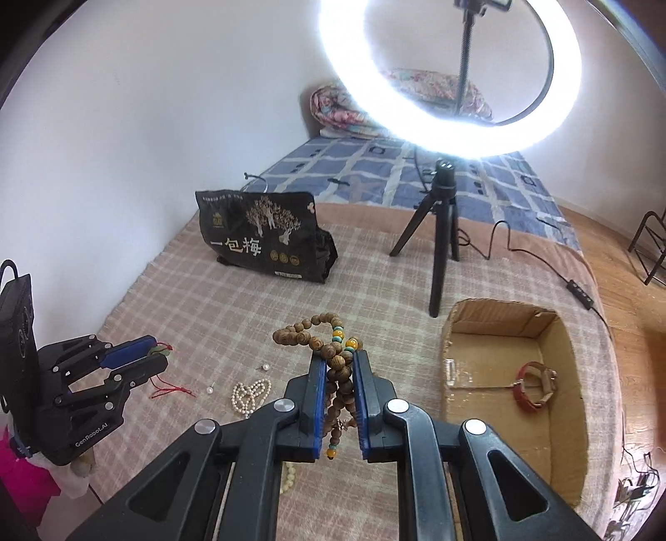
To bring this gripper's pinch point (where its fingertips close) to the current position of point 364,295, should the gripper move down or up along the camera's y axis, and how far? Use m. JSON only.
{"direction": "up", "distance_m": 0.027}

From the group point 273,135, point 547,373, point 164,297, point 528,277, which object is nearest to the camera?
point 547,373

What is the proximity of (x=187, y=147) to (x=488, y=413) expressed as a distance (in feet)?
2.590

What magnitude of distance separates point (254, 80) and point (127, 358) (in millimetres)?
868

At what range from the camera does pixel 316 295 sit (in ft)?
1.257

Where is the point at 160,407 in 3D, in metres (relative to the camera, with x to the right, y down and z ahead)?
(-0.247, 0.168, 0.271)

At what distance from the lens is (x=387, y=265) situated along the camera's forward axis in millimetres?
414

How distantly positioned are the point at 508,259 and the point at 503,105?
4.112ft

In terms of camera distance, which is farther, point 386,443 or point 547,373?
point 547,373

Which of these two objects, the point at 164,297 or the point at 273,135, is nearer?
the point at 164,297

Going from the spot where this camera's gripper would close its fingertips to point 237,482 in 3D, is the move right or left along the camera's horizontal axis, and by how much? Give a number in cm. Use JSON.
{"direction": "left", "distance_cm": 2.4}

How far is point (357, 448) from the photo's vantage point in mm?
234

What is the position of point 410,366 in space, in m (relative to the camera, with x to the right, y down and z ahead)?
(0.091, 0.094, 0.293)

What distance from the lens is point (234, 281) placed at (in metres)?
0.421

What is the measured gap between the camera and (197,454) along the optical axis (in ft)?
0.171

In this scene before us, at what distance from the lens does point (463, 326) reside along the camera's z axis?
29.9cm

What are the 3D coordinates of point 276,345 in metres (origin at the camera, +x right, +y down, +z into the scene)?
(-0.078, 0.075, 0.332)

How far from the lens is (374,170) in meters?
0.704

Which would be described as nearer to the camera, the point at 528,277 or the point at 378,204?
the point at 528,277

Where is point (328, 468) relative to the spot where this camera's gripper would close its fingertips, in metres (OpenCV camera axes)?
(-0.008, 0.153, 0.092)

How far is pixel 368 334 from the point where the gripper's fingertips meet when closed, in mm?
206

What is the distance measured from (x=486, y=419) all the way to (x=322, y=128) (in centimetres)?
126.1

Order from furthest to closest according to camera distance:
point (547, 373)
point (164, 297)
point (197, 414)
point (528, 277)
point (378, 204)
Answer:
point (378, 204) > point (164, 297) > point (528, 277) > point (197, 414) > point (547, 373)

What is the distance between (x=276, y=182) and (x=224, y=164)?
17.2cm

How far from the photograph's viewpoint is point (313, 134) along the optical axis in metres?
1.057

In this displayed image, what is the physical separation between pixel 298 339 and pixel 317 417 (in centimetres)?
6.1

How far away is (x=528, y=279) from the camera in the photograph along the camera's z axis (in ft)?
1.174
